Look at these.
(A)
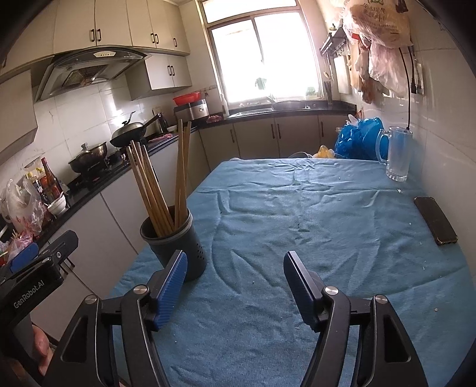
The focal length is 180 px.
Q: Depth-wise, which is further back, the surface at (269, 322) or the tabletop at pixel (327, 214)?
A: The tabletop at pixel (327, 214).
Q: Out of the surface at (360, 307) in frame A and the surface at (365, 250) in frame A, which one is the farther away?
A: The surface at (365, 250) in frame A.
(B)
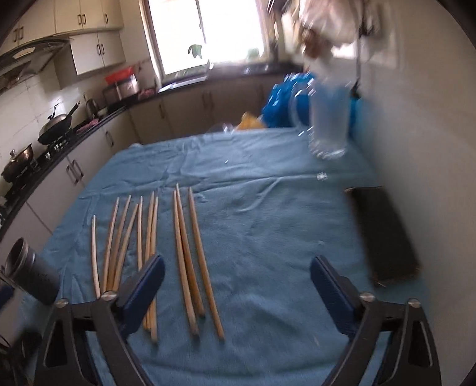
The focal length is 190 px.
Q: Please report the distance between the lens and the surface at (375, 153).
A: 41.8 cm.
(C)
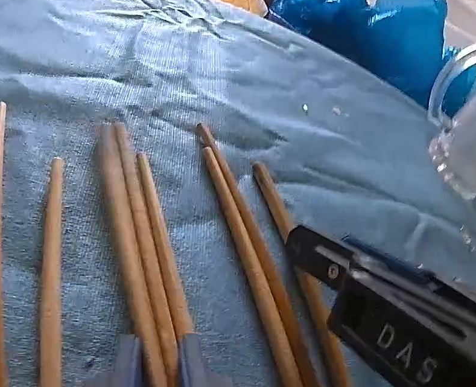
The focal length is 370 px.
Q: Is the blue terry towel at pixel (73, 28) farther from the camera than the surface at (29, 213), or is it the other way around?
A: The blue terry towel at pixel (73, 28).
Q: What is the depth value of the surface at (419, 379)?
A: 7.1 cm.
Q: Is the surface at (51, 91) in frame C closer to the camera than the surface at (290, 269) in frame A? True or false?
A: False.
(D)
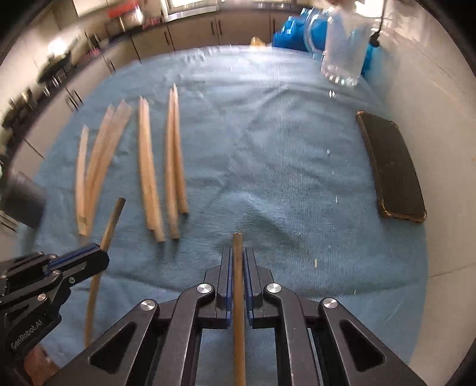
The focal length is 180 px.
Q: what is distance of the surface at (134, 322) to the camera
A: 5.2 cm.
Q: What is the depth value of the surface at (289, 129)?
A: 19.0 cm.
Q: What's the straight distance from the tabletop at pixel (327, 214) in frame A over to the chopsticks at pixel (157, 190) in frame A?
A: 32.2 cm.
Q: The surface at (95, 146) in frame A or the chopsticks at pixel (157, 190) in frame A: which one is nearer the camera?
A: The chopsticks at pixel (157, 190) in frame A.
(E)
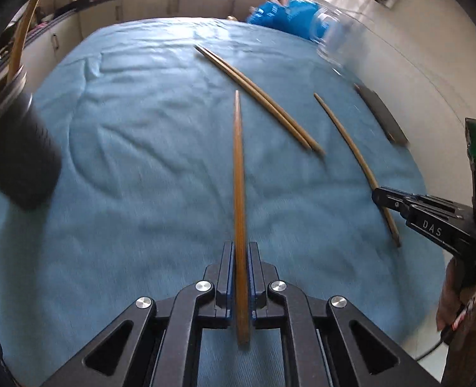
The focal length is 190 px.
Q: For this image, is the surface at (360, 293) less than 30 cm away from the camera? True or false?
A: True.
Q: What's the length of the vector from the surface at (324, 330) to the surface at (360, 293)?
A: 10.7 cm.
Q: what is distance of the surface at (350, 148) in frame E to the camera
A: 21.2 cm.
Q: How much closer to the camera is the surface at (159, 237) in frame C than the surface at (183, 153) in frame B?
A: 29.1 cm.
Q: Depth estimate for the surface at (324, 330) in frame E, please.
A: 5.9 cm.
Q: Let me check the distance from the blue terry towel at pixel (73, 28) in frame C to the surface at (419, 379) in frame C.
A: 25.9 cm.
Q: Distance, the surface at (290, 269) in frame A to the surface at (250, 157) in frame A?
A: 161.3 cm.
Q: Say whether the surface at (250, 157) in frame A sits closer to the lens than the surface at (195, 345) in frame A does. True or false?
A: False.
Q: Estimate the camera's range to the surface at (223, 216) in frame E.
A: 13.8 cm.
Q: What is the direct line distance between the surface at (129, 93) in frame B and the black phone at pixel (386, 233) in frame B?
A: 178.7 cm.
